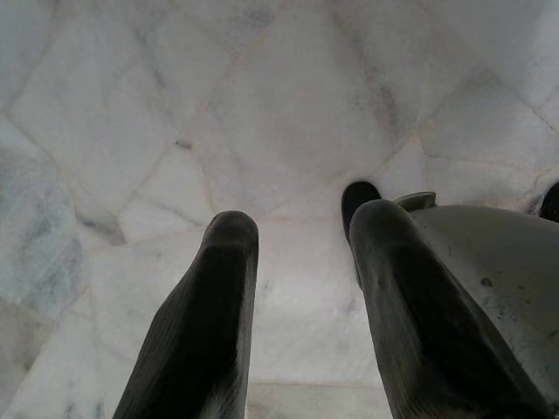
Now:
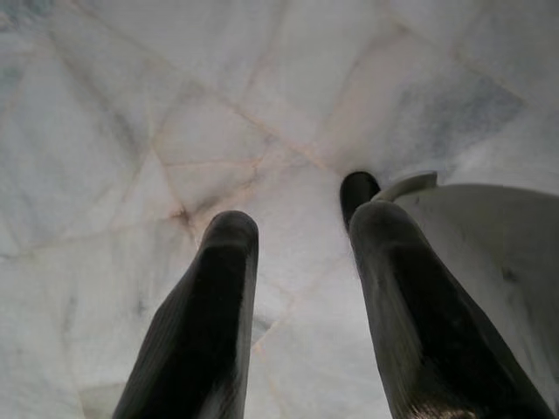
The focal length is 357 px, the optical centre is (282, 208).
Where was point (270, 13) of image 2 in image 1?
out of view
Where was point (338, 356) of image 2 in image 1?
hidden
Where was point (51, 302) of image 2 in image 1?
out of view
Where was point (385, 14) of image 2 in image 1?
out of view
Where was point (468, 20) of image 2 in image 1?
out of view
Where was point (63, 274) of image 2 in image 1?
out of view
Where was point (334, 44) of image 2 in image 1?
out of view
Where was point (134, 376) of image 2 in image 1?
on the gripper
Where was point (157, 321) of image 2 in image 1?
on the gripper
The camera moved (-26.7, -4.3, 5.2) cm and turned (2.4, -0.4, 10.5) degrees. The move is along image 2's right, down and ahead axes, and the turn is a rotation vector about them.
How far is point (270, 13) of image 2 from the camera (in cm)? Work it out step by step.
Match in image 1: out of view, so can't triangulate
Estimated depth ≈ 59.7 cm
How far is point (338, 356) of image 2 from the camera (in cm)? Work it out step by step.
Match in image 1: hidden, so can't triangulate
Estimated depth ≈ 63.1 cm
